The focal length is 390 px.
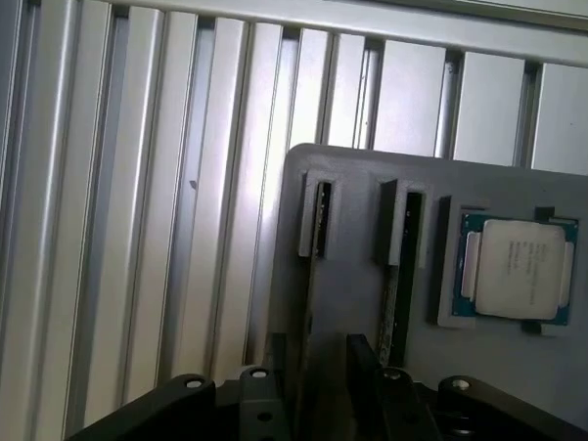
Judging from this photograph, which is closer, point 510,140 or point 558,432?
point 558,432

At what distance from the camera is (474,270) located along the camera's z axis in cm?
16.7

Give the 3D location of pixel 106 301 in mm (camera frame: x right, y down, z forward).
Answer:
(-88, 38, 178)

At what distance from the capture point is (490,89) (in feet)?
0.619

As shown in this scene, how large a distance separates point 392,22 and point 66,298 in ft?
0.668

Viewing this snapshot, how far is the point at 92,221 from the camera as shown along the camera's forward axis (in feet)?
0.589

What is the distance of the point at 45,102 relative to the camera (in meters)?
0.177

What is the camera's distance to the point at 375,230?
6.99 inches

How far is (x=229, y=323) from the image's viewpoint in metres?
0.182

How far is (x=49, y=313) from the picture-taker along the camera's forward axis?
17.6cm

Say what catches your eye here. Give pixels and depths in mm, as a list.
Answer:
- grey holder block (358, 281): 177 mm
- CPU chip (517, 270): 167 mm

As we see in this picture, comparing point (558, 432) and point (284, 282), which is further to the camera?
point (284, 282)

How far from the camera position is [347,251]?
17.7cm

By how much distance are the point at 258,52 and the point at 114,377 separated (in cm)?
16.9

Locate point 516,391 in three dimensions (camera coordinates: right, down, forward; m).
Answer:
(0.105, 0.081, 0.181)

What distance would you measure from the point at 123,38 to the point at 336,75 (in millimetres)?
103

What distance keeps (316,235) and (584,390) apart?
15.2 centimetres

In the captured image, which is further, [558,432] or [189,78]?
[189,78]
